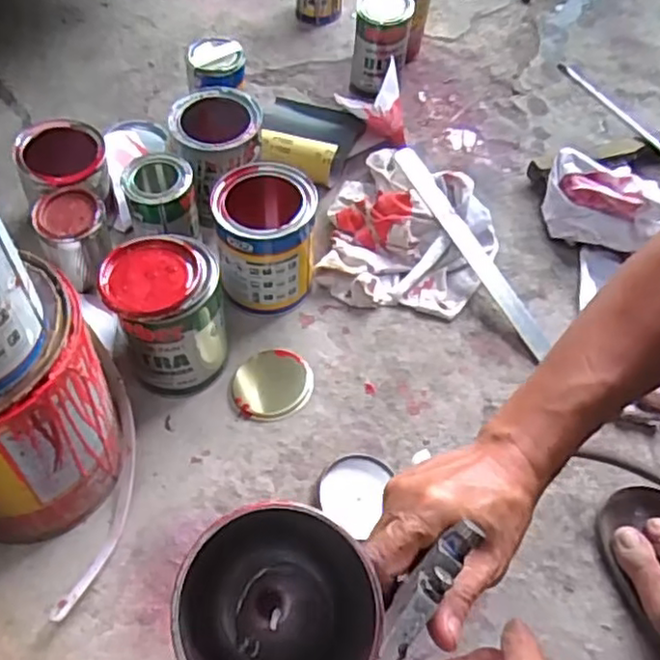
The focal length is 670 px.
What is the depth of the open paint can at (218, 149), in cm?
80.5
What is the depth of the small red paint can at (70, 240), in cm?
73.9
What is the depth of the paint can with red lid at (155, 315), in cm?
65.9
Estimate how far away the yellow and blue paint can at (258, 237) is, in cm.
72.0
